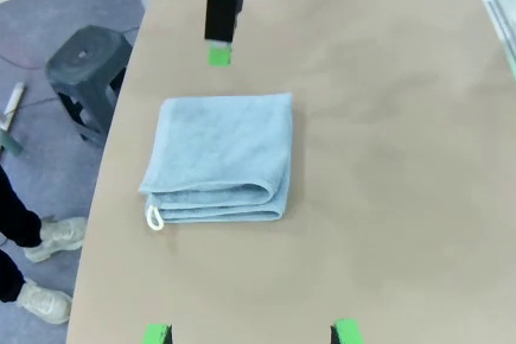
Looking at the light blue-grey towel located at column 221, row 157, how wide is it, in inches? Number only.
7.0
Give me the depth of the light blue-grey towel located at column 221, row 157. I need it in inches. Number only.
20.8
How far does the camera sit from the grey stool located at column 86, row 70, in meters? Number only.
1.307
